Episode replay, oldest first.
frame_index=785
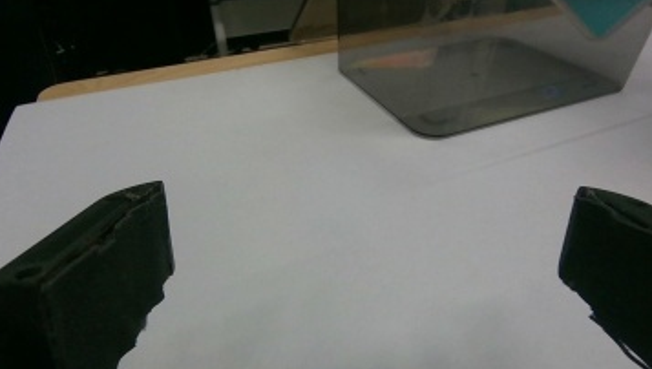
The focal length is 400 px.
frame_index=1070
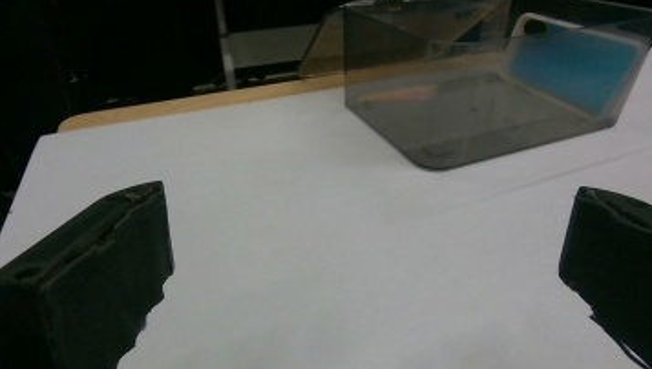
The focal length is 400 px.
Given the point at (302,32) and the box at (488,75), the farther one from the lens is the point at (302,32).
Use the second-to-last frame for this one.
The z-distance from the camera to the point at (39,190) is 25.8 cm.
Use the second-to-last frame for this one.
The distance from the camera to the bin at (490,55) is 26.6 cm.
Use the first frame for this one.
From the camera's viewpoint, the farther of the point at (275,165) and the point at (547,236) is the point at (275,165).
